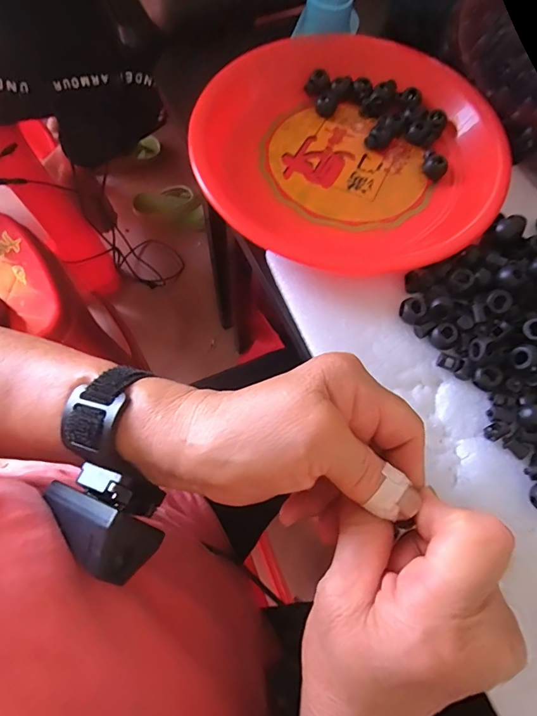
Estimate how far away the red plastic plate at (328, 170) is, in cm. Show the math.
Edge pixels: (188, 158), (512, 159)
Real span ≈ 24.9 cm
Span in pixels = √((512 - 188)² + (159 - 158)²) = 324 px
Focal length ≈ 430 px
Depth = focal length · real span / span in pixels = 430 · 24.9 / 324 = 33.0 cm
